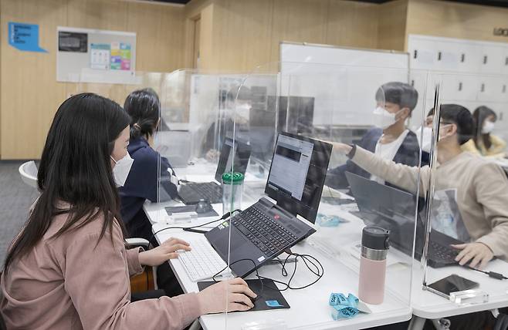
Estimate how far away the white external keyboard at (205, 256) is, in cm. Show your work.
Edge pixels: (191, 237), (224, 278)
True size ≈ 17.4 cm
Size in pixels = sqrt((224 - 191)^2 + (278 - 237)^2) = 53 px
Focal length ≈ 460 px
Distance = focal length * true size / size in pixels = 460 * 17.4 / 53 = 151.0 cm
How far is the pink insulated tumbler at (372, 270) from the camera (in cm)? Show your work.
Edge pixels: (377, 226), (369, 304)
True size ≈ 21.8 cm
Size in pixels = sqrt((377 - 369)^2 + (304 - 226)^2) = 78 px
Distance = focal length * true size / size in pixels = 460 * 21.8 / 78 = 128.6 cm
